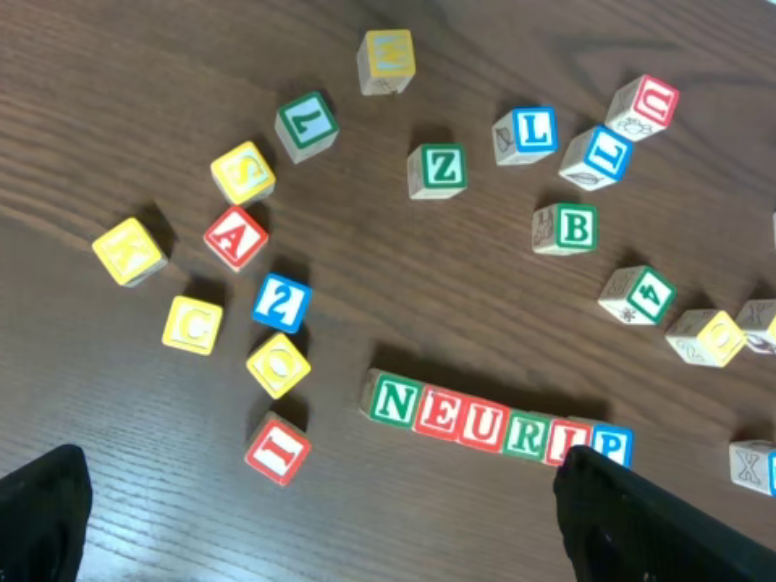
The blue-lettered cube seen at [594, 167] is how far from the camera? 355 mm.
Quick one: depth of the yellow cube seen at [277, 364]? 320 mm.
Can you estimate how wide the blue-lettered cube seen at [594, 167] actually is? 41 mm.
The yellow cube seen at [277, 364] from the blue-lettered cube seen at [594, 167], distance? 250 mm.
